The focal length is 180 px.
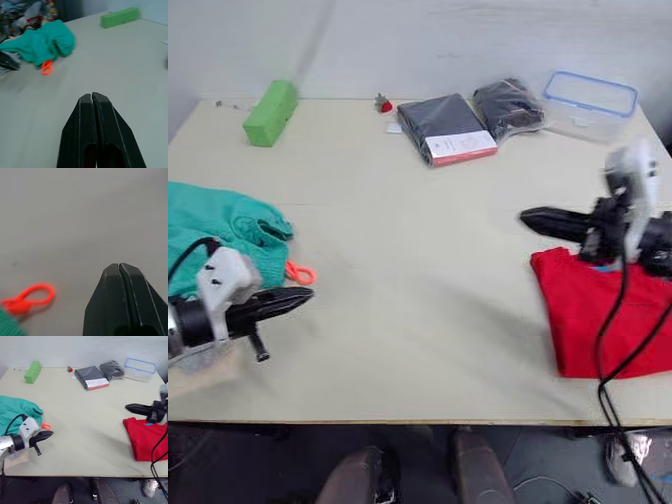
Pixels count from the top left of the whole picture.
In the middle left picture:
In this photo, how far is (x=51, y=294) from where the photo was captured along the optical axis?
6.50 inches

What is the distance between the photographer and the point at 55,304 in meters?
0.16

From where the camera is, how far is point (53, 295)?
0.542 ft

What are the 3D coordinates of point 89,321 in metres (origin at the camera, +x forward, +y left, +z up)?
(0.065, -0.002, -0.025)

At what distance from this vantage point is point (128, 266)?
0.271 ft

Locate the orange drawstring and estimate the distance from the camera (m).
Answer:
[28, 299], 0.167 m

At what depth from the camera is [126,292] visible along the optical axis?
0.217 ft

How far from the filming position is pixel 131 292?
0.07m

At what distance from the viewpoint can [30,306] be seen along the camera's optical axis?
0.534 feet

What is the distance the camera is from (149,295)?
2.53 inches

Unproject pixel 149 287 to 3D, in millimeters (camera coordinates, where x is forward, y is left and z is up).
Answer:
(70, -26, -14)
